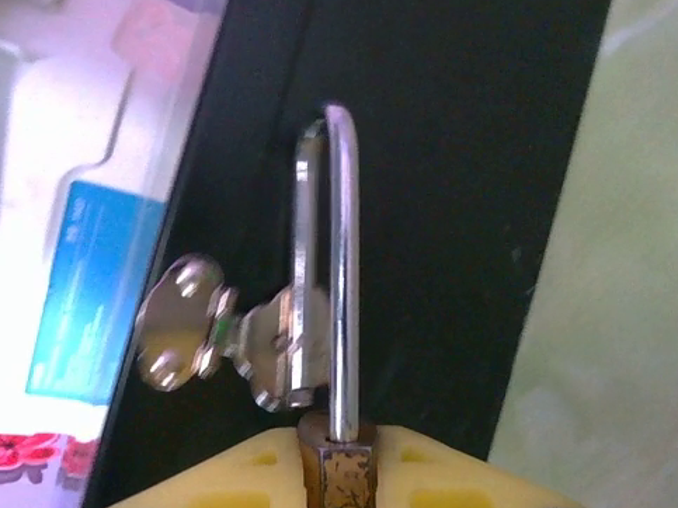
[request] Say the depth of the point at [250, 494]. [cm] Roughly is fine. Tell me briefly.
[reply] 7 cm or so.
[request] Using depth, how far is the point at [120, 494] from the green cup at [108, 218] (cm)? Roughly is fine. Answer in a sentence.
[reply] I don't see any green cup in this image.
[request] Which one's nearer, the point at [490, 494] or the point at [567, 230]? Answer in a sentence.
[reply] The point at [490, 494] is nearer the lens.
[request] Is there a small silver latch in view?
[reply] Yes
